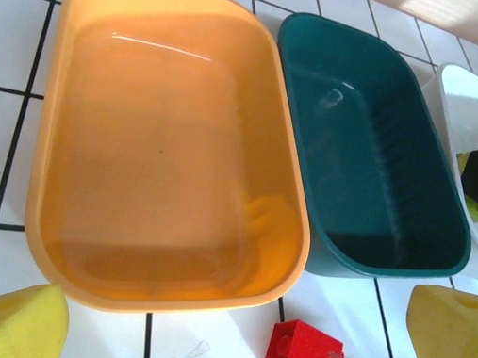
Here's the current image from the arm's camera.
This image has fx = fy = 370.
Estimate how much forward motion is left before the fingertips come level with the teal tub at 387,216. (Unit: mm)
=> about 235 millimetres
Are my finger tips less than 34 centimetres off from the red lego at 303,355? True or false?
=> true
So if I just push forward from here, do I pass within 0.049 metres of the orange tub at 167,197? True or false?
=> false
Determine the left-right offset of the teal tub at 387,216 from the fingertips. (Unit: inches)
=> right by 5.9 inches
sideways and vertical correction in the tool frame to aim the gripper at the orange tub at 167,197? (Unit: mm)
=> left by 50 millimetres / down by 71 millimetres
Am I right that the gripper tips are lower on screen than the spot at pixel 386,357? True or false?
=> false
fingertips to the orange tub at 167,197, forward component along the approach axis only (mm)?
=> about 169 millimetres
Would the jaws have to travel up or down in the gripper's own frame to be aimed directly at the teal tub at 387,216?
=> down
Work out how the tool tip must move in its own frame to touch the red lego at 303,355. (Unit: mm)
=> right by 44 millimetres / down by 142 millimetres / forward by 91 millimetres
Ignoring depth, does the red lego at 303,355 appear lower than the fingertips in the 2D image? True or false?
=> true
